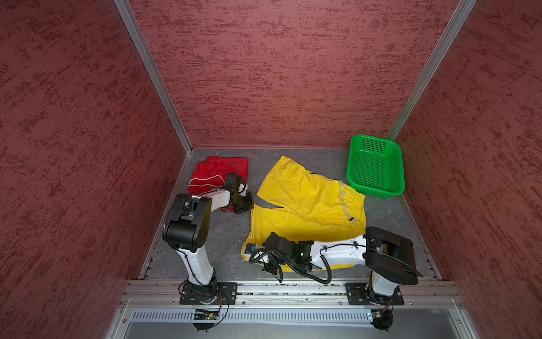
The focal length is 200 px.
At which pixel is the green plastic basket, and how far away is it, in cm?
(375, 168), 113.7 cm
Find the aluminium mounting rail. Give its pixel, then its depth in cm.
(136, 293), 77.5 cm
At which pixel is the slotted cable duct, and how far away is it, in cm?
(231, 316), 71.3 cm
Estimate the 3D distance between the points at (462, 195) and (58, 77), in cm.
130.0
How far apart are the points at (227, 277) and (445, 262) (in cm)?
87.0
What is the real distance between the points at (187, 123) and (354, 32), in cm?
91.5
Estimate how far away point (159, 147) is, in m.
0.97
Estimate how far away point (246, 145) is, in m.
1.27
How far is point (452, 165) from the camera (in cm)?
79.2
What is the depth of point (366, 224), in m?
0.92
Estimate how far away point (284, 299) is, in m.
0.74
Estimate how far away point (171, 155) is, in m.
1.09
